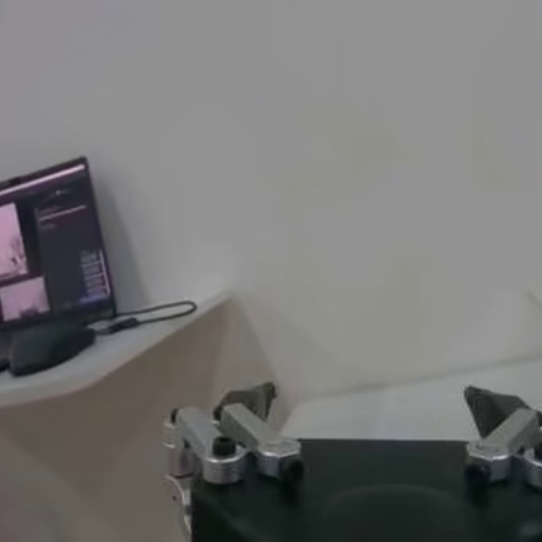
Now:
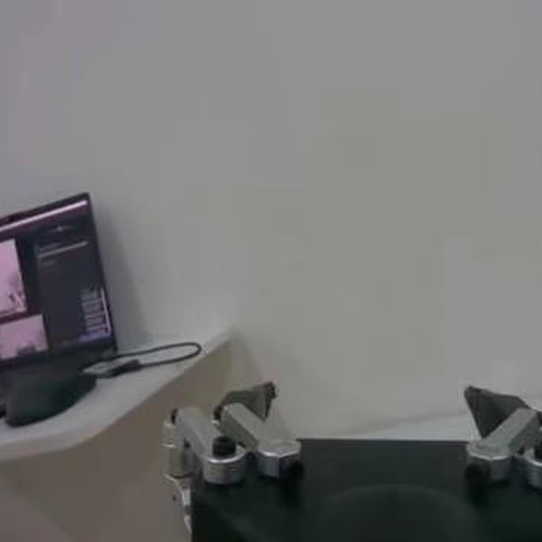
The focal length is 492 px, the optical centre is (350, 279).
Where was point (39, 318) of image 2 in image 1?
[40, 280]
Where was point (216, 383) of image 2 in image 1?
[212, 343]
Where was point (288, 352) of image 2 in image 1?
[283, 314]
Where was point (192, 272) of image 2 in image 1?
[189, 235]
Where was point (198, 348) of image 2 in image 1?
[193, 306]
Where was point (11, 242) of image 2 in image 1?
[11, 206]
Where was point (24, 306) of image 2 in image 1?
[26, 269]
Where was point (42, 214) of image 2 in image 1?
[41, 178]
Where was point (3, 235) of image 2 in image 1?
[4, 199]
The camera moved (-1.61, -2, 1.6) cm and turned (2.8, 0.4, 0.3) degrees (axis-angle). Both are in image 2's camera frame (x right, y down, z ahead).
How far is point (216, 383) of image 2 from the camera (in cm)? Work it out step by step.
Same point in image 1: (212, 343)
Lens distortion: small
With the camera's turn undone = (212, 343) rotated by (-2.8, -0.4, -0.3) degrees = (208, 369)
Disparity in y = 369 - 383 = -14 px
Pixels from centre = 369 - 279 = 90 px
Depth = (focal length * move down - pixels from centre * move ahead) / disparity = (492 * (-2) - 90 * 1.6) / (-14) = (-984 - 144) / (-14) = -1128 / (-14) = 80.6 cm
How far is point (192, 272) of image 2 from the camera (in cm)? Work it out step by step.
Same point in image 1: (189, 235)
Lens distortion: small
With the camera's turn undone = (189, 235) rotated by (-2.8, -0.4, -0.3) degrees = (186, 260)
Disparity in y = 260 - 272 = -12 px
Pixels from centre = 260 - 279 = -19 px
Depth = (focal length * move down - pixels from centre * move ahead) / disparity = (492 * (-2) - (-19) * 1.6) / (-12) = (-984 - (-30.4)) / (-12) = -953.6 / (-12) = 79.5 cm
